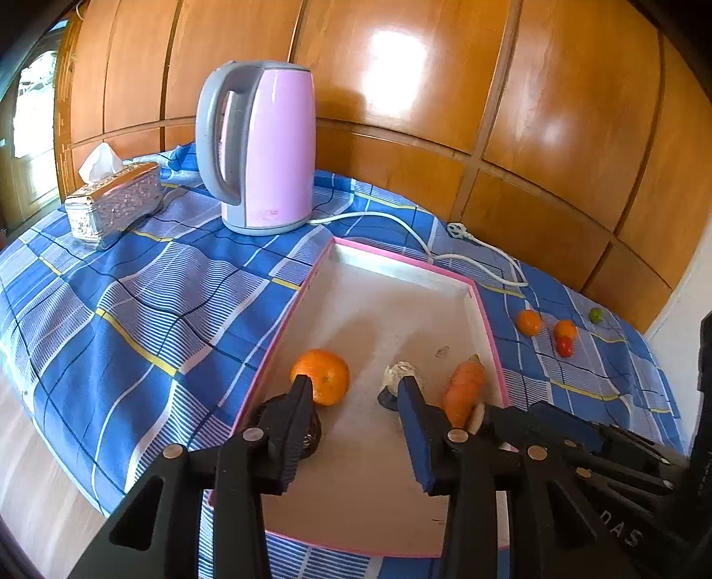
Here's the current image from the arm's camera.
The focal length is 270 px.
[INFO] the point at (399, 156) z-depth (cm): 45.2
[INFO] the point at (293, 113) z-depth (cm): 27.0
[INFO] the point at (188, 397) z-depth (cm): 16.4
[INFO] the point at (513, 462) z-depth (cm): 6.4
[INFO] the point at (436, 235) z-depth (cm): 45.3
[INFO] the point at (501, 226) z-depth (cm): 48.1
